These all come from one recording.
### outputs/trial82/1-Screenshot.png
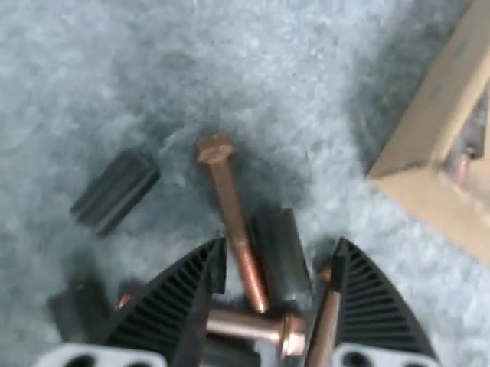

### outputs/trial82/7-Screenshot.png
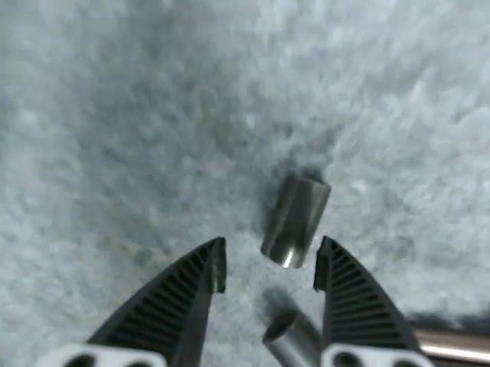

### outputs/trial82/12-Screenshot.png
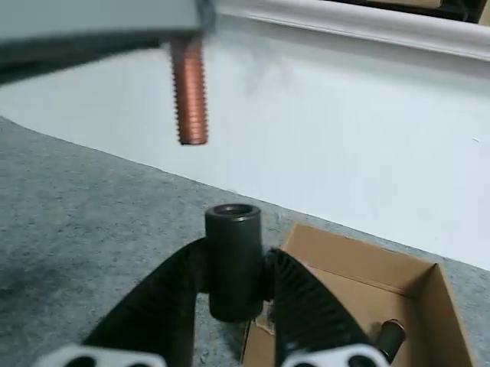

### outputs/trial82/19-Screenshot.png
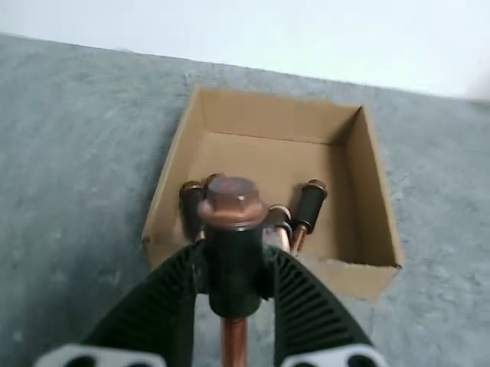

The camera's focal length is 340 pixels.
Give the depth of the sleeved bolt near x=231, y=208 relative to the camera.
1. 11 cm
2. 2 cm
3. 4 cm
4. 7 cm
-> 1.
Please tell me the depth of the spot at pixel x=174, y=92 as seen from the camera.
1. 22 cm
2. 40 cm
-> 2.
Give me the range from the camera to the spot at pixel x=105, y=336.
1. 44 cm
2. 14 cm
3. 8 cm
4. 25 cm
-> 3.
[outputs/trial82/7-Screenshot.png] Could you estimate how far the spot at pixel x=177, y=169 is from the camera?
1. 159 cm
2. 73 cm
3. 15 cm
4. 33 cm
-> 3.
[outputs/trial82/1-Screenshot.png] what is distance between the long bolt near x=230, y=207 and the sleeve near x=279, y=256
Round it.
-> 3 cm.
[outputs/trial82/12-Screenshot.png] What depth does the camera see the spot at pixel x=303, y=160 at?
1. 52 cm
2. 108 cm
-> 1.
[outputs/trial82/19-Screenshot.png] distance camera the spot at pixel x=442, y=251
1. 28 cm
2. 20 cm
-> 1.
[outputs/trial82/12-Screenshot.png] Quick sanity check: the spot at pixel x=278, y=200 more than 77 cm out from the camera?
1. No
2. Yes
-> 1.
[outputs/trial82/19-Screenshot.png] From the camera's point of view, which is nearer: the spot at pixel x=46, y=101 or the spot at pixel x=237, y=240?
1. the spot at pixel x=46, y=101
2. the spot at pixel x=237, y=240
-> 2.
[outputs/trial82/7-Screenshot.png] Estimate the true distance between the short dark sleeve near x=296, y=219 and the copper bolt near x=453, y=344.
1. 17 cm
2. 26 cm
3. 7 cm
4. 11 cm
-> 3.
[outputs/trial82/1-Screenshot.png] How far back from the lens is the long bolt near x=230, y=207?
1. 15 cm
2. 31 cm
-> 1.
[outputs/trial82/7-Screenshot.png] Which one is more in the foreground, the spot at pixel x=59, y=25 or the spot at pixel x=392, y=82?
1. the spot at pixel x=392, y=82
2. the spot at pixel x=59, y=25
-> 1.
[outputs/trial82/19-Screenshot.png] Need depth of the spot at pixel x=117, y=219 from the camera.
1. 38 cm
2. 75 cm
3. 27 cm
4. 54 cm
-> 3.
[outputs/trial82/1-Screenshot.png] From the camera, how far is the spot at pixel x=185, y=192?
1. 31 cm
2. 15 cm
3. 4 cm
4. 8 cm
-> 2.
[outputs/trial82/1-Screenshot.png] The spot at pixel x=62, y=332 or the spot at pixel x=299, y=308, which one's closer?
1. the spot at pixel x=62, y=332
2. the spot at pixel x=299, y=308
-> 1.
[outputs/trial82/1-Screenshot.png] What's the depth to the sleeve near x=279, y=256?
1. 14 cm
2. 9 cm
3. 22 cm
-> 1.
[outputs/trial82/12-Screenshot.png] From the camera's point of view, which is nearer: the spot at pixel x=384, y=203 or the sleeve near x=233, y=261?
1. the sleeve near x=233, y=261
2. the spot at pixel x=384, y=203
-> 1.
